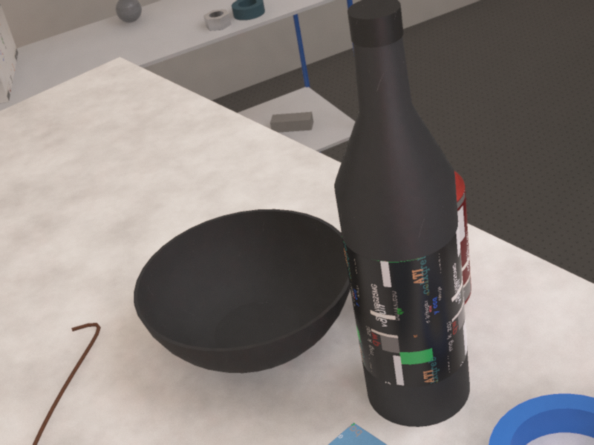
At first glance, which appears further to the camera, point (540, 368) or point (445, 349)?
point (540, 368)

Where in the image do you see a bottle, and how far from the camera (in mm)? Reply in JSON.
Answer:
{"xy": [400, 236], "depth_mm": 560}

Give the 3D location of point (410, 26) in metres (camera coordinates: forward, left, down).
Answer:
(3.390, -0.415, -0.720)

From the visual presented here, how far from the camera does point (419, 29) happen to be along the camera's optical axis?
3357mm

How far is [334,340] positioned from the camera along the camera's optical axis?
744mm

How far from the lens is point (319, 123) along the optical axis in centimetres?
177.3

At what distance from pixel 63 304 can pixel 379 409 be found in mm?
328

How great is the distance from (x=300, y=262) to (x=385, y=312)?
0.203 meters

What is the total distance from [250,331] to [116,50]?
883 mm

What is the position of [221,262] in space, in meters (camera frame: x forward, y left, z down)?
(0.805, 0.066, 0.035)

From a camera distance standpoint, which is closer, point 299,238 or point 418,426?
point 418,426

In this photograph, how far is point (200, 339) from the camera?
761 millimetres

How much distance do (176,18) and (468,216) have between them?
1.074m

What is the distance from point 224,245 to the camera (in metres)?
0.806

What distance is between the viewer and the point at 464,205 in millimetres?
705

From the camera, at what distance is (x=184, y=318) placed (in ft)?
2.527

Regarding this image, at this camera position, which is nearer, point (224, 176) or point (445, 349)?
point (445, 349)

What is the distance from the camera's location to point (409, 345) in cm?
61.1
